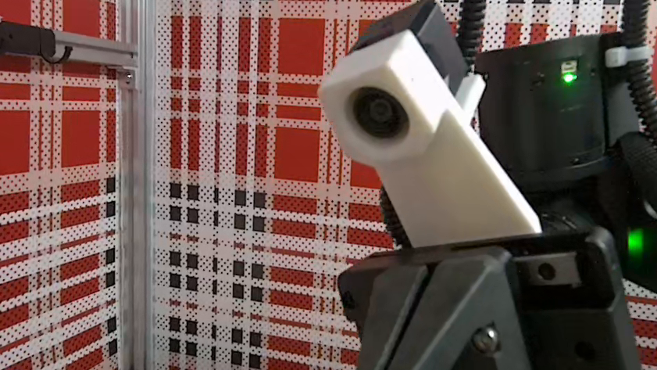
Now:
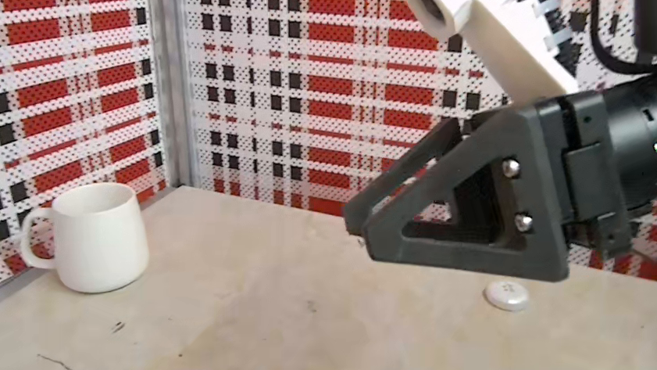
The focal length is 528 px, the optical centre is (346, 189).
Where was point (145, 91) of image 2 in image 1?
[107, 280]
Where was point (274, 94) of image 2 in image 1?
[236, 283]
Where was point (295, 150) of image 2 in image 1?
[255, 338]
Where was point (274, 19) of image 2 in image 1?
[240, 213]
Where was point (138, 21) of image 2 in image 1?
[107, 214]
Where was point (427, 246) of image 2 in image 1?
moved
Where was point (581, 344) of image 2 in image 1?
out of view
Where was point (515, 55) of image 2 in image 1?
moved
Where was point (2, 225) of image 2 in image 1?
out of view
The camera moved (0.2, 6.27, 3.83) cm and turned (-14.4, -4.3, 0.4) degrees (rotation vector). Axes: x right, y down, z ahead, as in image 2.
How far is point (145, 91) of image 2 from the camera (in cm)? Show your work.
In image 1: (107, 280)
Lens distortion: small, but non-square pixels can throw off triangulation
Depth by eye ≈ 80.2 cm
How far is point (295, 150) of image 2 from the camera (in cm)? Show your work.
In image 1: (255, 338)
Lens distortion: small, but non-square pixels can throw off triangulation
Depth by eye ≈ 81.7 cm
